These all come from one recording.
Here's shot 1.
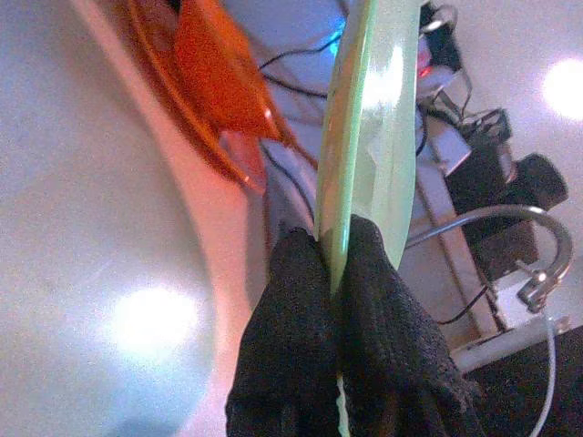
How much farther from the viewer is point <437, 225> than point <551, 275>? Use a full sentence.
The difference in camera distance, point <437, 225> minus point <551, 275>, is 18.4 cm.
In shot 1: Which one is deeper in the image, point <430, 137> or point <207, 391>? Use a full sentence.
Of point <207, 391> and point <430, 137>, the more remote from the camera is point <430, 137>.
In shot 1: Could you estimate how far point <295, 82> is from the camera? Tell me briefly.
The depth at point <295, 82> is 52.8 cm.
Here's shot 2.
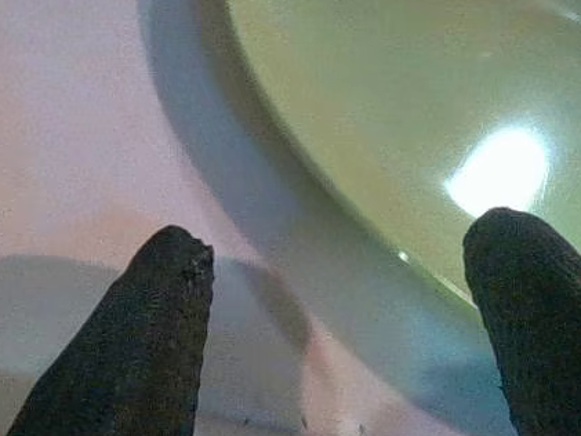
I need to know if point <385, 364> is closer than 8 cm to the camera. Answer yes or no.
No
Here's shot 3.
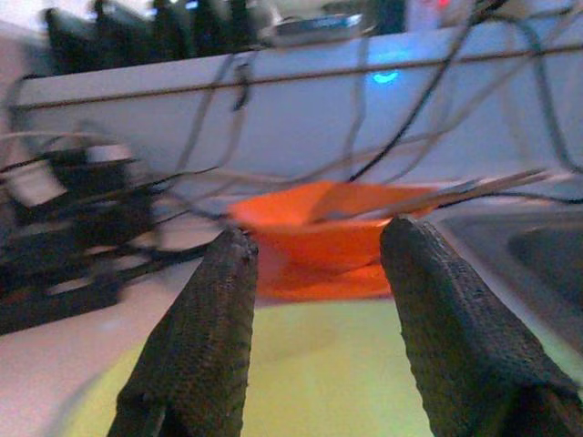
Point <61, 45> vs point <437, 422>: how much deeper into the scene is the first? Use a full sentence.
How much farther point <61, 45> is than point <437, 422> from the camera: 50.3 cm.
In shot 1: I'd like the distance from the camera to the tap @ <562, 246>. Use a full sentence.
In camera coordinates, the tap @ <562, 246> has a depth of 45.7 cm.
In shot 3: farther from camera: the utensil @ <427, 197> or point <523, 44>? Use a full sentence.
Depth comparison of the utensil @ <427, 197> and point <523, 44>: the farther is point <523, 44>.
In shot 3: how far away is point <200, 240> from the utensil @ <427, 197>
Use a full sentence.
The distance of the utensil @ <427, 197> from point <200, 240> is about 27.5 cm.
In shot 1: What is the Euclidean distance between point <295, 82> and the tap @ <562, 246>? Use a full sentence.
The 3D distance between point <295, 82> and the tap @ <562, 246> comes to 41.1 cm.
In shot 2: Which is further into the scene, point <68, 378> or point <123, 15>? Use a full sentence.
Comparing how far point <68, 378> and point <123, 15> are from the camera, the farther is point <123, 15>.
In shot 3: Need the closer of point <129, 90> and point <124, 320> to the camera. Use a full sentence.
Between point <129, 90> and point <124, 320>, the one that comes first in depth is point <124, 320>.
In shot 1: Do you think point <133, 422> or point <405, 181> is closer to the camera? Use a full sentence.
Weighing point <133, 422> against point <405, 181> for camera distance, the nearer is point <133, 422>.
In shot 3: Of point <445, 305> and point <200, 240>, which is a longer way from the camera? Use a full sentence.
Ranking point <445, 305> and point <200, 240> by depth, the farther comes out as point <200, 240>.
